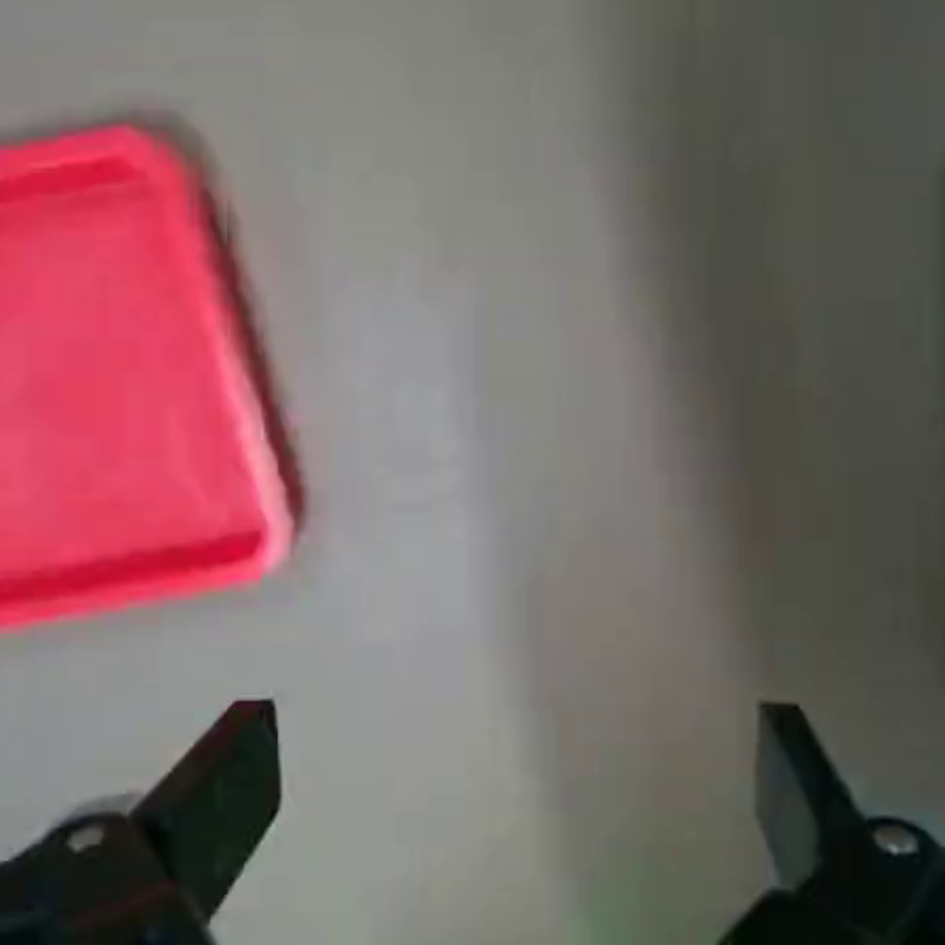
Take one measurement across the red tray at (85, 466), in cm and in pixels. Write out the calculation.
True span ≈ 26.2 cm
Edge pixels: (7, 147), (95, 608)
Span in pixels = sqrt((95 - 7)^2 + (608 - 147)^2) = 469 px
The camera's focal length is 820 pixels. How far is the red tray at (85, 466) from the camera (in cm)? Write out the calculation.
Distance = focal length * true span / span in pixels = 820 * 26.2 / 469 = 45.8 cm
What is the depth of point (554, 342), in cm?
46.5
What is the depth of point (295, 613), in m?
0.509
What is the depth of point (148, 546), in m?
0.496
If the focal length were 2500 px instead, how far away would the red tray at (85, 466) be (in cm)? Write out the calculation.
Distance = focal length * true span / span in pixels = 2500 * 26.2 / 469 = 139.7 cm
